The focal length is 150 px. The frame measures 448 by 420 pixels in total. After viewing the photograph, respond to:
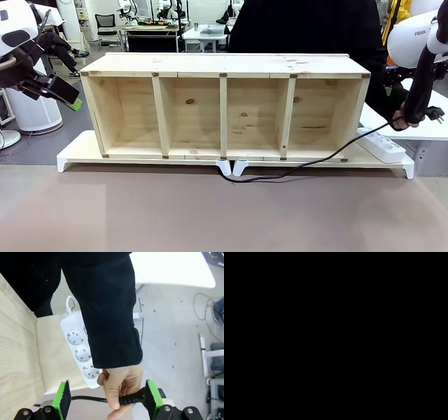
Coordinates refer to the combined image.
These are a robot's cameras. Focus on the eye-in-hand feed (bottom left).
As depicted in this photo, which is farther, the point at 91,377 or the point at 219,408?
the point at 219,408

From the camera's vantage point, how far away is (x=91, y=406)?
40.0 cm

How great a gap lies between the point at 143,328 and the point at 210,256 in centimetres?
213.8

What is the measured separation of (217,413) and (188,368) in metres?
0.698

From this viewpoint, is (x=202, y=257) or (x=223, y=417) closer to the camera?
(x=202, y=257)

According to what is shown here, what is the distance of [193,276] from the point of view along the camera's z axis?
596mm

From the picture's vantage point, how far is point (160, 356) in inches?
57.40

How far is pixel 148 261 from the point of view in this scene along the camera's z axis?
21.52 inches

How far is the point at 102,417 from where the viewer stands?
1.314 feet

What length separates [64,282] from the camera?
139.0cm

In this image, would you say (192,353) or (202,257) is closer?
(202,257)

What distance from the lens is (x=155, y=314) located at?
1529 mm

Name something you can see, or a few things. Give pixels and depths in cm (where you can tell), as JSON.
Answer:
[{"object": "plug", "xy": [134, 399]}, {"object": "white power strip", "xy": [79, 352], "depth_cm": 32.8}]

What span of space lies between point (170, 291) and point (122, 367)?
1682 mm

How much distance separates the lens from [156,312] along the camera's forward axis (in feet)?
5.037

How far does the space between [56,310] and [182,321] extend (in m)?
1.331

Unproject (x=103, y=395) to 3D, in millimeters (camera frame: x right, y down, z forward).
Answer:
(-25, 171, 413)

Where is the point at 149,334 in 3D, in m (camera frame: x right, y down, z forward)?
(0.369, -0.012, 1.469)
